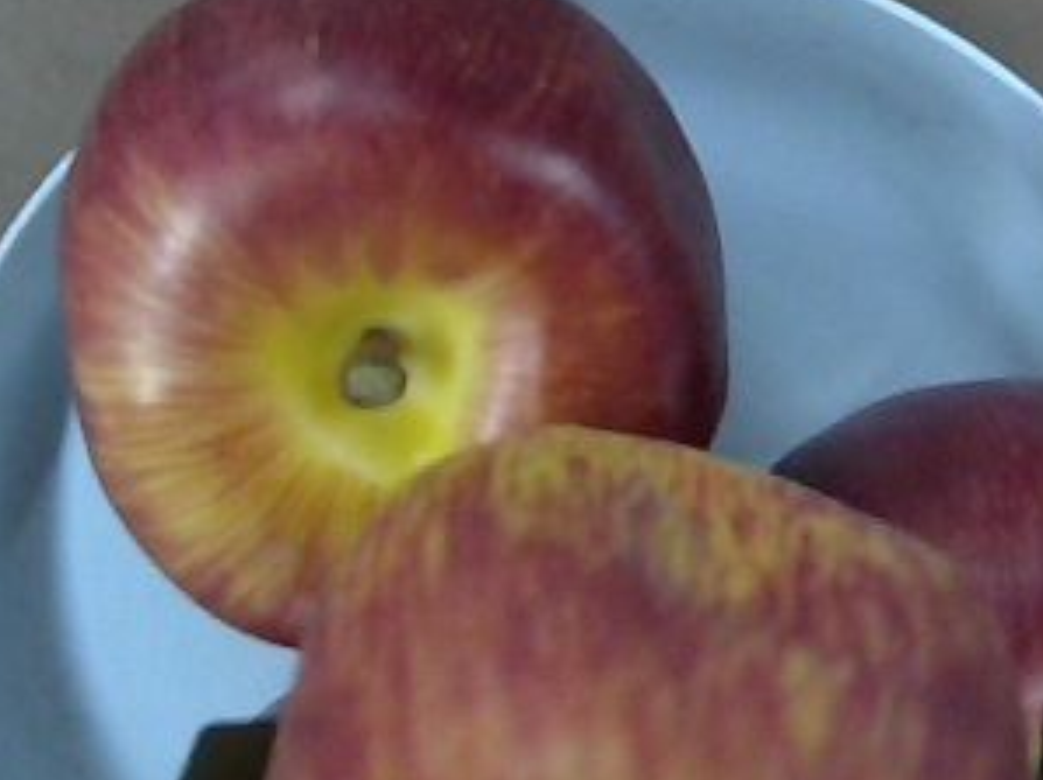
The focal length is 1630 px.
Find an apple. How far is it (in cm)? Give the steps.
Location: (393, 215)
Edges: (79, 399), (671, 111)
Apparent size = √((671 - 79)² + (399 - 111)²) = 658 px
Actual size ≈ 6.8 cm
Depth = focal length · actual size / apparent size = 1630 · 6.8 / 658 = 16.8 cm
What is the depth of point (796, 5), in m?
0.205
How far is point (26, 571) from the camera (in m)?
0.231
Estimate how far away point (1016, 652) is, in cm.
16.5
